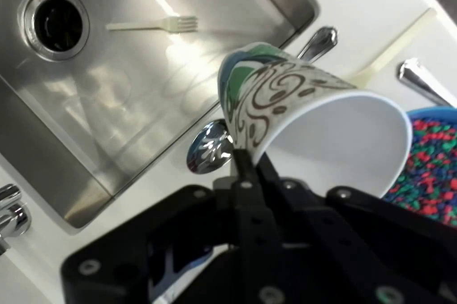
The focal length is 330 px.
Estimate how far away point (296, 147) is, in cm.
21.7
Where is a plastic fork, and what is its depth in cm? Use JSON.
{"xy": [176, 23], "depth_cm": 53.9}
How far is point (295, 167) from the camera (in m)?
0.217
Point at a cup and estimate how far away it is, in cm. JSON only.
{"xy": [331, 130], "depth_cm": 20.1}
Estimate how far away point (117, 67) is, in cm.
56.8
